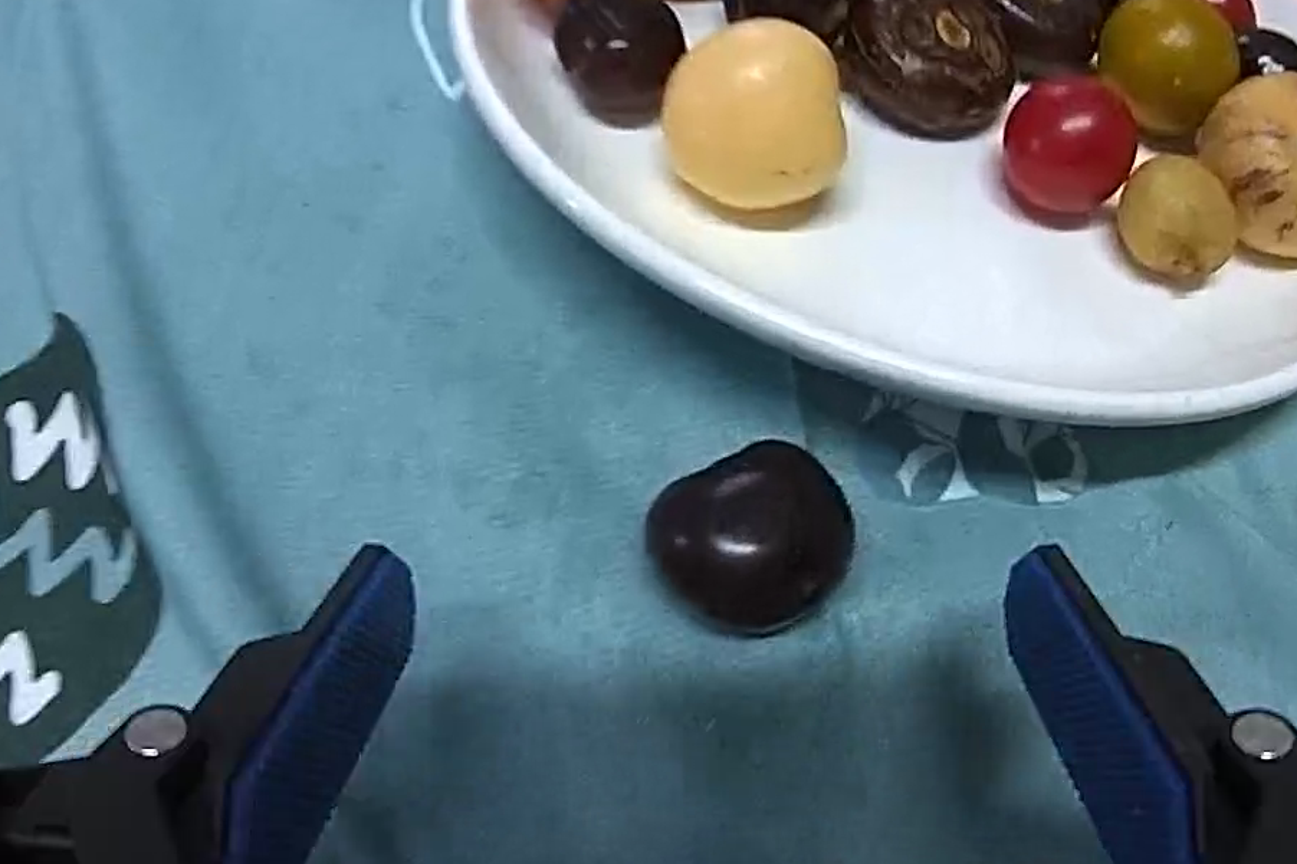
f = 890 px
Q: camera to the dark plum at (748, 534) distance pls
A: 12.9 cm
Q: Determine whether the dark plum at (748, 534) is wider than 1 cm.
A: yep
